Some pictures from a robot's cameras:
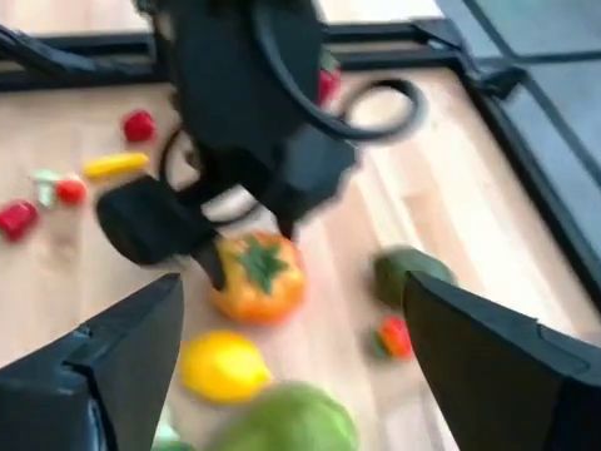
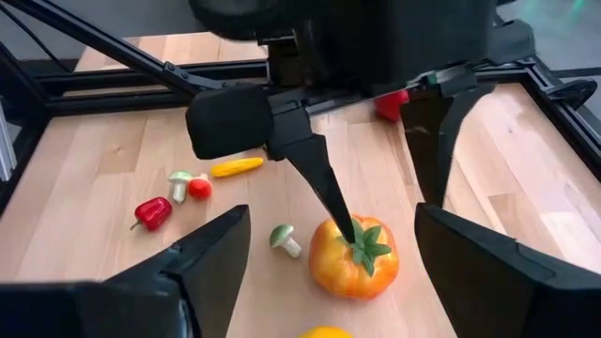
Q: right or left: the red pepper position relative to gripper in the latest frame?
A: Left
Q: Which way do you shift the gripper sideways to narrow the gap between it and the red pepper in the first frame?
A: Left
